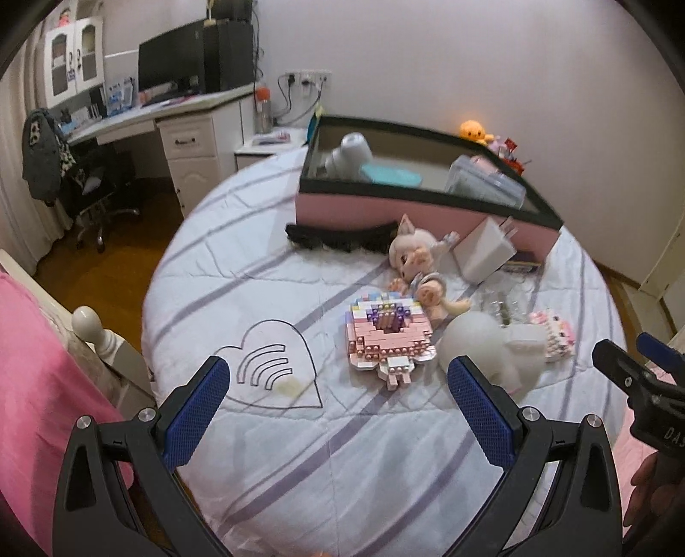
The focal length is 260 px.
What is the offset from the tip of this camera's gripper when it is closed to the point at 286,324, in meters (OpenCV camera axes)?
(-0.032, -0.007, 0.036)

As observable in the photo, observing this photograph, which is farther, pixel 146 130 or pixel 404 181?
pixel 146 130

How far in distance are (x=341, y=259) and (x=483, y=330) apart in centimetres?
12.3

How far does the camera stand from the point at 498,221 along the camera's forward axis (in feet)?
0.68

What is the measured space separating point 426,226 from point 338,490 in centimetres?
20.5

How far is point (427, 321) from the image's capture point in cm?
15.1

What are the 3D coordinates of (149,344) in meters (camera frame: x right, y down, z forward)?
(-0.139, 0.046, 0.156)

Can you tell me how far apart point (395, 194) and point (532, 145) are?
1.56 metres

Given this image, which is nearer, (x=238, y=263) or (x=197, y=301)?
(x=197, y=301)

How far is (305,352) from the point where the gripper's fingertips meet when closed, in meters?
0.03

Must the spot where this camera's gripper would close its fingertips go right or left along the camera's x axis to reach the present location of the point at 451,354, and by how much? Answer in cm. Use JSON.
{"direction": "right", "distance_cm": 6.7}

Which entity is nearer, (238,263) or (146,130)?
(238,263)

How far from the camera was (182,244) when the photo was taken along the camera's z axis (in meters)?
0.21

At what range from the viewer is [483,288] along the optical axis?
0.20 metres

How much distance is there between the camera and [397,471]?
0.11m

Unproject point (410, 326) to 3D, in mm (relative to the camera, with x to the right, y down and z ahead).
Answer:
(43, 26, 149)

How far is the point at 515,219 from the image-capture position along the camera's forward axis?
0.669 feet

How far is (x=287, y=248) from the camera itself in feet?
0.71

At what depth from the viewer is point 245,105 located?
3.322ft

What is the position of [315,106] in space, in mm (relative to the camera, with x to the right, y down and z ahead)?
(-101, -870, 1103)

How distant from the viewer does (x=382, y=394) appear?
0.14 m

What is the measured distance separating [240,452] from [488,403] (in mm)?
119

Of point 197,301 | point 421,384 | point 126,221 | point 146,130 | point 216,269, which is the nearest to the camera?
point 421,384

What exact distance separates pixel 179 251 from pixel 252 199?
99mm

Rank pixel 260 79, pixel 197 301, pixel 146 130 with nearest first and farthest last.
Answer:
pixel 197 301
pixel 146 130
pixel 260 79

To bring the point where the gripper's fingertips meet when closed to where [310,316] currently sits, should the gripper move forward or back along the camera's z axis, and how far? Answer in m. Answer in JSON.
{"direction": "forward", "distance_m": 0.042}

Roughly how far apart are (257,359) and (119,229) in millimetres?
1867
